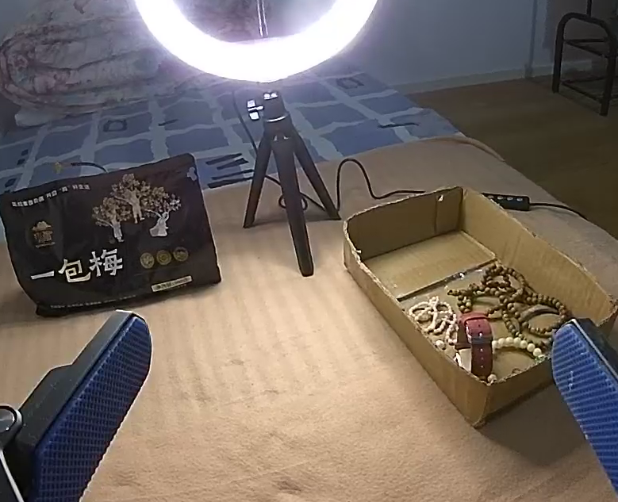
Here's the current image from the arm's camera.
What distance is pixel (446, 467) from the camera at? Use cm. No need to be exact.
34 centimeters

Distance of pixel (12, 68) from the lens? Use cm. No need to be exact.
98 centimeters

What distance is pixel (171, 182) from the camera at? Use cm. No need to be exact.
50 centimeters

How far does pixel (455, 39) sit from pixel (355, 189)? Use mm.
1548 millimeters

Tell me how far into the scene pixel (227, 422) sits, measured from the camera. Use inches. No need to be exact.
16 inches

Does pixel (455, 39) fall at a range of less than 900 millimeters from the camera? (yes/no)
no

